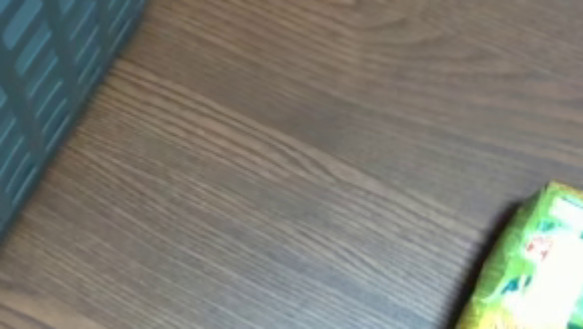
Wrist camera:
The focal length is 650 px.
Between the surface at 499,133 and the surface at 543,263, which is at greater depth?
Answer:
the surface at 499,133
